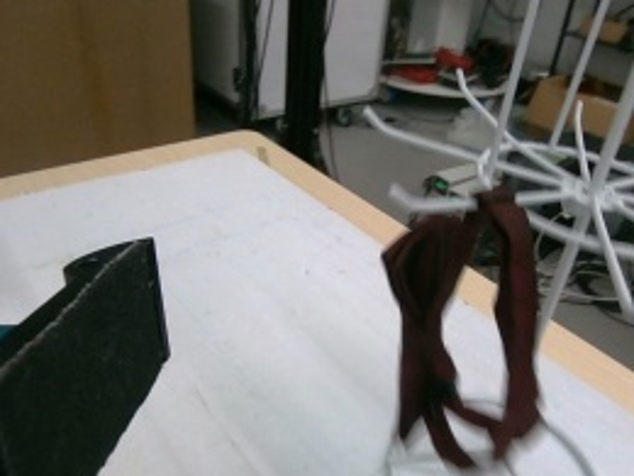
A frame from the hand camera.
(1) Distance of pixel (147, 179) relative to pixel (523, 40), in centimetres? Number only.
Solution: 51.9
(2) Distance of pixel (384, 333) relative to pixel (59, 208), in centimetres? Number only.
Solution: 36.8
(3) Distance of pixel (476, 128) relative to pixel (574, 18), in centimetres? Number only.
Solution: 110.3
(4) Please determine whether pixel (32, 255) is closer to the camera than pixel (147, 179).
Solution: yes
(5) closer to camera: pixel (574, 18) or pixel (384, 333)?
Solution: pixel (384, 333)
